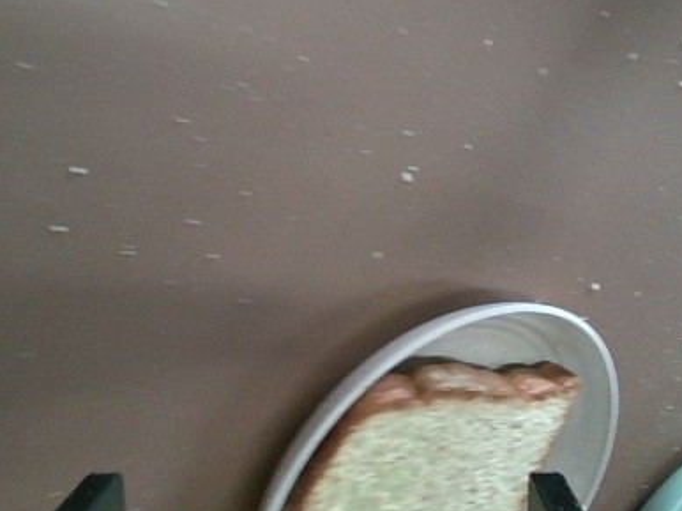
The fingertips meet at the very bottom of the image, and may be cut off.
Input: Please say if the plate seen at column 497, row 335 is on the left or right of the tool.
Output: Right, that's it.
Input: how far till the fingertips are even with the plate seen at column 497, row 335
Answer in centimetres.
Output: It's 14 centimetres.
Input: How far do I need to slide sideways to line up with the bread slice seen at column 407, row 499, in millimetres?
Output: Maybe 25 millimetres to the right.
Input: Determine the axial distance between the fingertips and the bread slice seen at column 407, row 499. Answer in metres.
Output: That'd be 0.12 metres.
